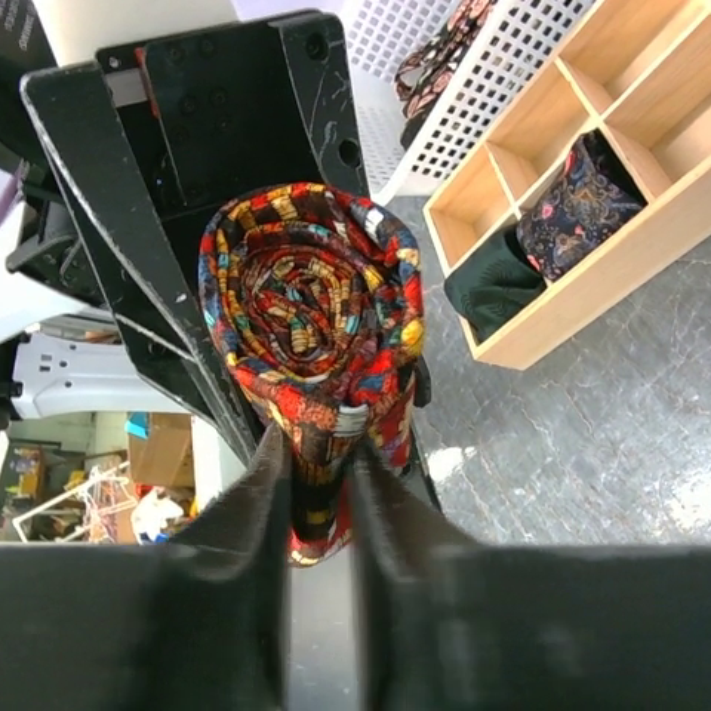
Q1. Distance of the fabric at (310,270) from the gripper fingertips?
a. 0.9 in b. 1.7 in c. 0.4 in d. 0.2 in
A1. b

